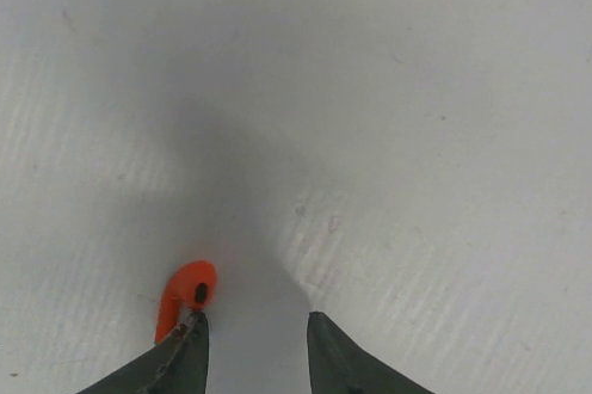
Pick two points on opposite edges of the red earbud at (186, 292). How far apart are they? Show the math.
Actual span ≈ 2.6 cm
Edges: (157, 322), (214, 265)
Apparent span = sqrt((214 - 157)^2 + (322 - 265)^2) = 81 px
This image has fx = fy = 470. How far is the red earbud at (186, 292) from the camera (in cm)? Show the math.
Distance from the camera = focal length * actual span / apparent span = 470 * 2.6 / 81 = 15.1 cm
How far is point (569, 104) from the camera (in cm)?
15.2
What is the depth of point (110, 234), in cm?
14.3
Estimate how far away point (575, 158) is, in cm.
15.7
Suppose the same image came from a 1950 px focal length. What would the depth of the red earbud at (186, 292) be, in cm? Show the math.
Distance from the camera = focal length * actual span / apparent span = 1950 * 2.6 / 81 = 62.6 cm
